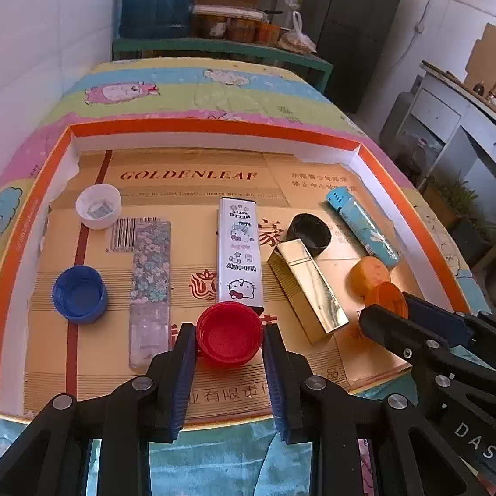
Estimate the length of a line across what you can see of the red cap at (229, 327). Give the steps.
Real span: about 3.1 cm
Edges: (229, 301), (229, 367)
Span in pixels = 367 - 301 = 66 px
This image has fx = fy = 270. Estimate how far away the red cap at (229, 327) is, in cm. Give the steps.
Depth = focal length * real span / span in pixels = 270 * 3.1 / 66 = 12.7 cm
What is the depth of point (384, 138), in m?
1.445
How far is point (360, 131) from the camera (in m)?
0.381
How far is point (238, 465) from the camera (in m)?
0.103
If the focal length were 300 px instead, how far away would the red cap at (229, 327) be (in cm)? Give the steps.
Depth = focal length * real span / span in pixels = 300 * 3.1 / 66 = 14.1 cm
